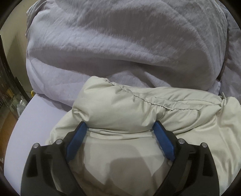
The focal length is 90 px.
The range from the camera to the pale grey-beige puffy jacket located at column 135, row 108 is ten centimetres.
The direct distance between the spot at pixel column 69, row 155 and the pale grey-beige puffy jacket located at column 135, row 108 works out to eight centimetres.
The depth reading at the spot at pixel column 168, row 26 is eight centimetres.
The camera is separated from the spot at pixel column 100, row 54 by twelve centimetres.
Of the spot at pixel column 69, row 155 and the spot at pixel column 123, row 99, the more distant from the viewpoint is the spot at pixel column 123, row 99.
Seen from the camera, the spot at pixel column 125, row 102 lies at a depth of ten centimetres.
